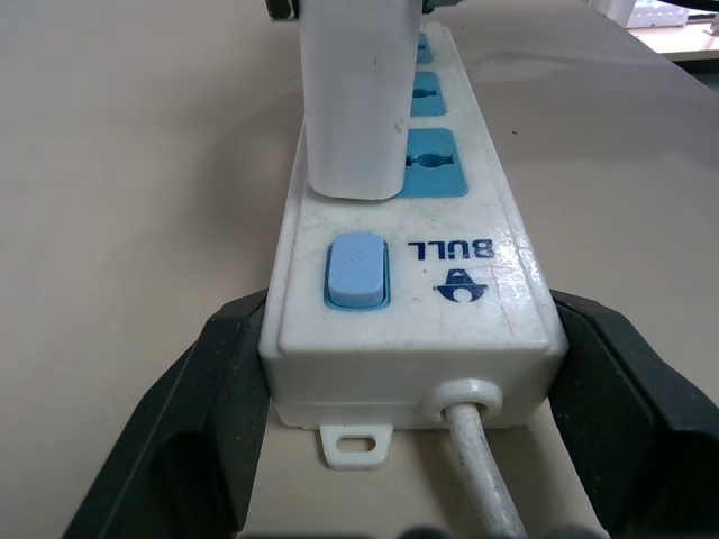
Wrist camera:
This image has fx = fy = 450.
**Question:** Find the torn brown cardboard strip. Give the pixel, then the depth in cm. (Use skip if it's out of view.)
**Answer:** skip

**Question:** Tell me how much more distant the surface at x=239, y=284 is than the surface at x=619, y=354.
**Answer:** 5.9 cm

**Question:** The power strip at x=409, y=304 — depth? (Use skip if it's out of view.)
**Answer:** 8.5 cm

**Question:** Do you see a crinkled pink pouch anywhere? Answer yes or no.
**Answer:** no

